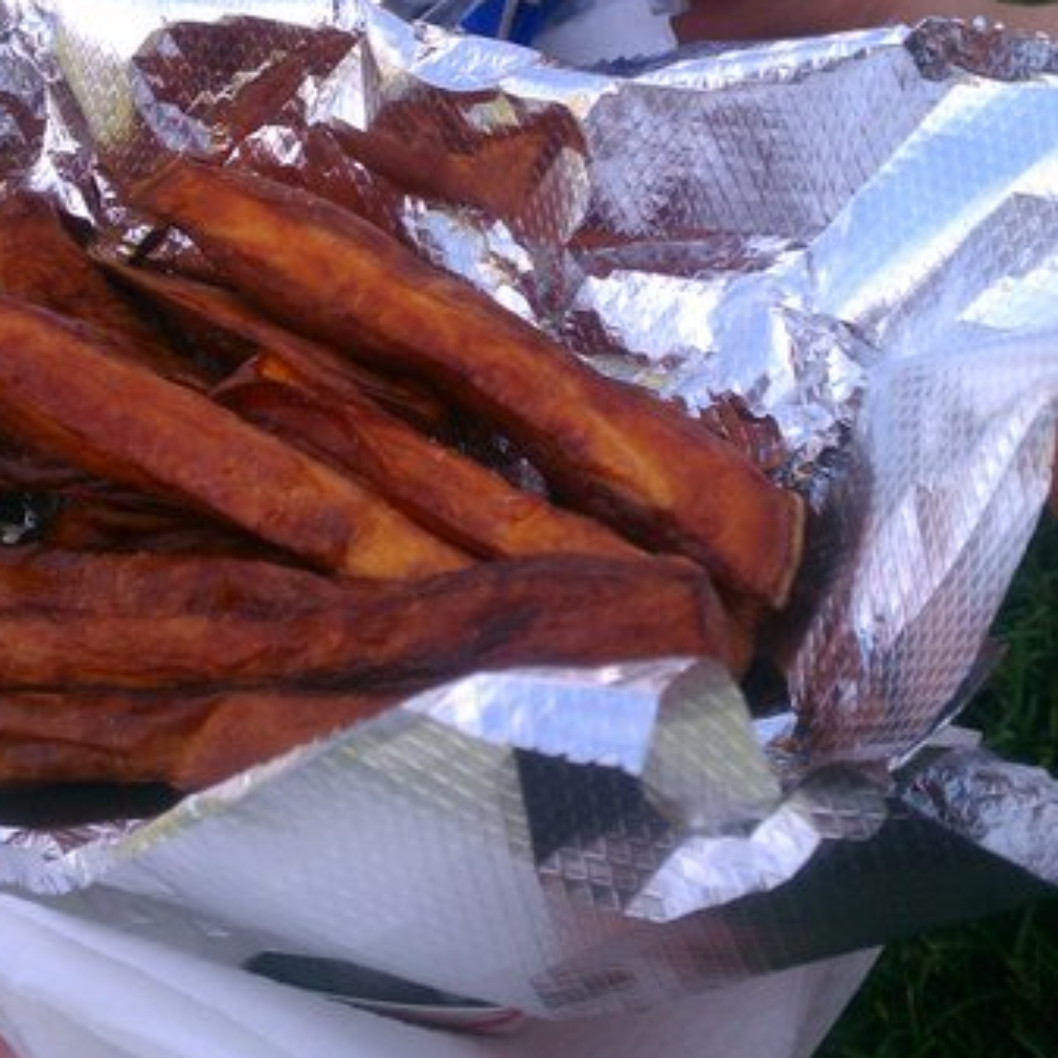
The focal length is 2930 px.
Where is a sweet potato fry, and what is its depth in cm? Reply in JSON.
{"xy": [491, 372], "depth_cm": 40.2}
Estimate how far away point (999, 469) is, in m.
0.408
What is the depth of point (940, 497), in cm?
41.3
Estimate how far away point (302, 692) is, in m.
0.384
